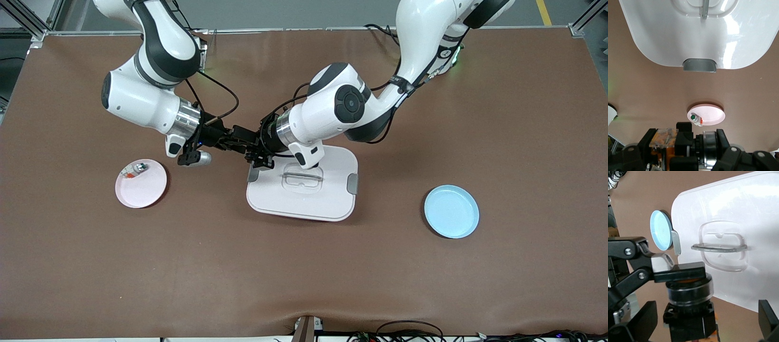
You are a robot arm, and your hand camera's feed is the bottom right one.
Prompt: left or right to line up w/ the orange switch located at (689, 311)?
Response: From what I can see, left.

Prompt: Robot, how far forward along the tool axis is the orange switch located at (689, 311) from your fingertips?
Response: 3.8 cm forward.

